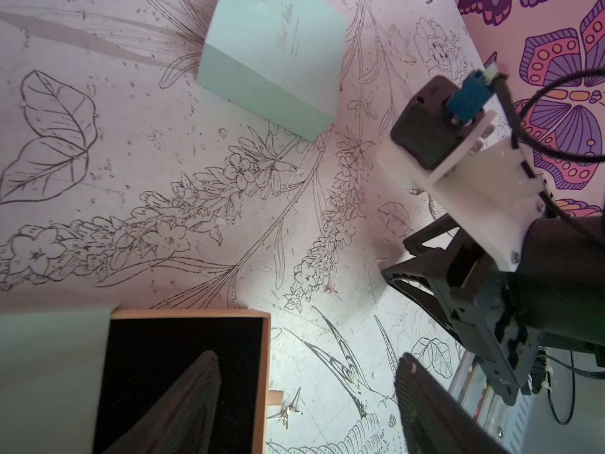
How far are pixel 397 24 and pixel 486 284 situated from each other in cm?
32.8

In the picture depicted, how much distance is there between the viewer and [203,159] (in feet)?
0.54

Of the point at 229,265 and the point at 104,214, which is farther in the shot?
the point at 229,265

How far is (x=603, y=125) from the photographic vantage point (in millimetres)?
394

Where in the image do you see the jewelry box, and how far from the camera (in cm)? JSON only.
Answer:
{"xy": [29, 373], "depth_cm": 8.9}

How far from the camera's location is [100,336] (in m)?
0.10

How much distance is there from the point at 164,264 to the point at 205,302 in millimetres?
31

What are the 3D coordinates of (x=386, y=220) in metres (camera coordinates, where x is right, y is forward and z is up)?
(0.080, 0.242, 0.006)

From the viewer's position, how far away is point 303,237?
0.19 m

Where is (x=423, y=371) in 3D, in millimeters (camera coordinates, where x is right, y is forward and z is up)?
(39, 81, -43)

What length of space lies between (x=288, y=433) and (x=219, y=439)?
0.06 m

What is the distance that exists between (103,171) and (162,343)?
0.09 meters

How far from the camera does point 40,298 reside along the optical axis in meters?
0.12

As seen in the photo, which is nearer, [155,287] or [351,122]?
[155,287]

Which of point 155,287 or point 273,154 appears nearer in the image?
point 155,287

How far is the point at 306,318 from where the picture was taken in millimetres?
184

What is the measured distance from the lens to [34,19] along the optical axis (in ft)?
0.44

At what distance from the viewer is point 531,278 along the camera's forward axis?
125mm
